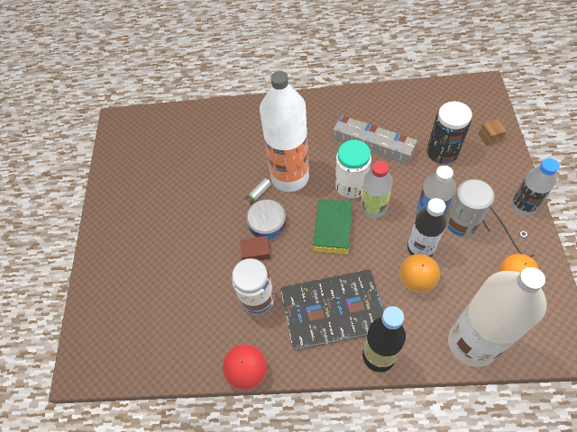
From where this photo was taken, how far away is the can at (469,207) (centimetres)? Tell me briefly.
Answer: The depth of the can at (469,207) is 95.9 centimeters.
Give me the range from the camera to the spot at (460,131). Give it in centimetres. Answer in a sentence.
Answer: The picture puts the spot at (460,131) at a depth of 104.6 centimeters.
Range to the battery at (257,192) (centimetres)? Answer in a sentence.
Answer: The camera sees the battery at (257,192) at a depth of 112.1 centimeters.
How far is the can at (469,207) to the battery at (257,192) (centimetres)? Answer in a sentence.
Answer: Between the can at (469,207) and the battery at (257,192), the distance is 43.8 centimeters.
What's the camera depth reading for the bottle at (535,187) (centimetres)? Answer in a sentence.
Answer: Judging by eye, the bottle at (535,187) is 99.0 centimeters from the camera.
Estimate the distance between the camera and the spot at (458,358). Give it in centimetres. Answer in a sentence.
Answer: Relative to the camera, the spot at (458,358) sits at a depth of 93.4 centimeters.
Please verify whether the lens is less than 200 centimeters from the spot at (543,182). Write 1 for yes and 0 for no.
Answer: 1
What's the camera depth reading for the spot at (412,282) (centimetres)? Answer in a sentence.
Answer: Relative to the camera, the spot at (412,282) sits at a depth of 96.0 centimeters.
